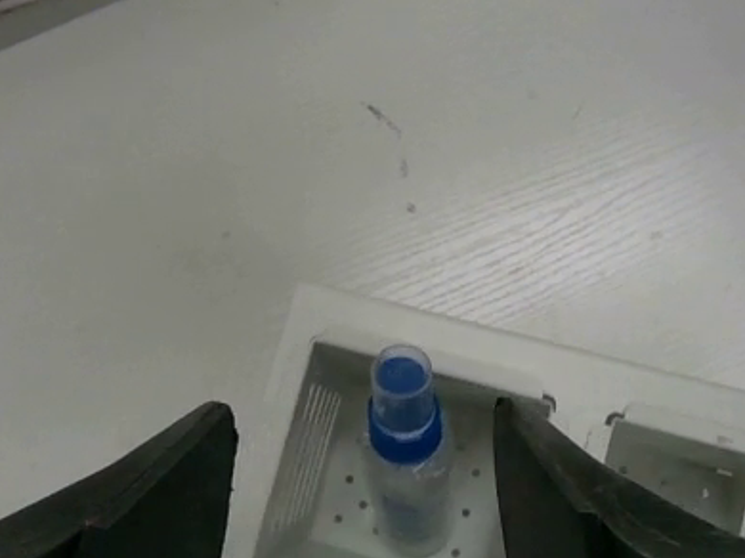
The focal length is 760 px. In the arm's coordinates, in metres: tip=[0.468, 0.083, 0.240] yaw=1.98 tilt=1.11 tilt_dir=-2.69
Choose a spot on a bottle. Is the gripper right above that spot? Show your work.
Bottle: pixel (409, 457)
Going straight down, the gripper lands at: (401, 444)
Error right in the picture ≈ 0.003 m
Error up in the picture ≈ -0.003 m
Picture right, in the arm's axes = (cos(yaw), sin(yaw)) = (cos(1.98), sin(1.98)) = (-0.398, 0.917)
Picture up, in the arm's axes = (-sin(yaw), cos(yaw)) = (-0.917, -0.398)
Move = error right · picture right + error up · picture up = 0.003 · (-0.398, 0.917) + (-0.003) · (-0.917, -0.398) = (0.002, 0.004) m
Target = tip + move = (0.468, 0.083) + (0.002, 0.004) = (0.470, 0.087) m
Distance to move = √(0.002² + 0.004²) = 0.004 m
Lined up (within 0.02 m)? 0.004 < 0.02, so yes
